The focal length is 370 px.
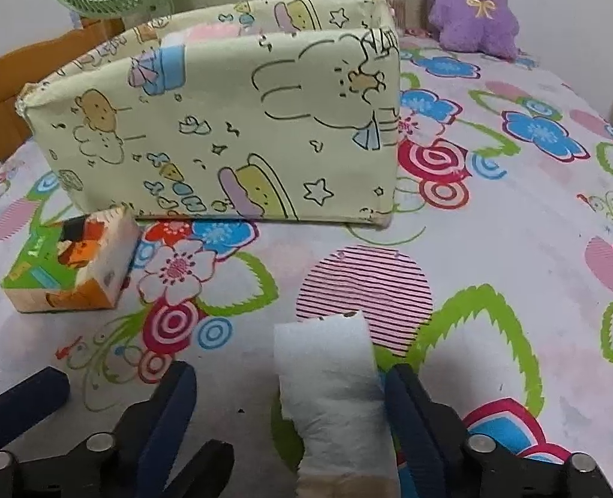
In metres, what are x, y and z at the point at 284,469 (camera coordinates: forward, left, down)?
(0.106, 0.007, 0.072)

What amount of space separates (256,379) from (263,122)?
0.103m

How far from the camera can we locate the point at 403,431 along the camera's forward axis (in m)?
0.092

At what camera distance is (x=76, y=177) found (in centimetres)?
17.9

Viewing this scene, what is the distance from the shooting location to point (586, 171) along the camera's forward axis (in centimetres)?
21.5

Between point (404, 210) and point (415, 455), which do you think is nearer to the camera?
point (415, 455)

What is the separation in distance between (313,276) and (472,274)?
0.074 m

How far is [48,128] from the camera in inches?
6.06

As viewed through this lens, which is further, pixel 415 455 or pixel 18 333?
pixel 18 333

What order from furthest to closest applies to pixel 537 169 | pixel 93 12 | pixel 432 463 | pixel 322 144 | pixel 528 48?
pixel 528 48
pixel 93 12
pixel 537 169
pixel 322 144
pixel 432 463

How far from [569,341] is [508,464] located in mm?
96

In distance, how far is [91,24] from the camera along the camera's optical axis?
20.43 inches

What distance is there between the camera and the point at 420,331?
140 millimetres

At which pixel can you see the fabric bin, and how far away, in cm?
(222, 147), 15.9 cm

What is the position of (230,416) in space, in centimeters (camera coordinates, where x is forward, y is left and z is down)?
(12.1, 2.7, 6.0)

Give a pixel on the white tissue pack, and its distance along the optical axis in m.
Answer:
(336, 405), 0.106 m

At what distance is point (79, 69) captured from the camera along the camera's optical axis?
186mm

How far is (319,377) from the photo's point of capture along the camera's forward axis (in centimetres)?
11.3

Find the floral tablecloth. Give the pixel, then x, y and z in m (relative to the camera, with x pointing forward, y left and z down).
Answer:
(564, 249), at (0.163, -0.138, -0.002)

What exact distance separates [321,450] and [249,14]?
280 mm
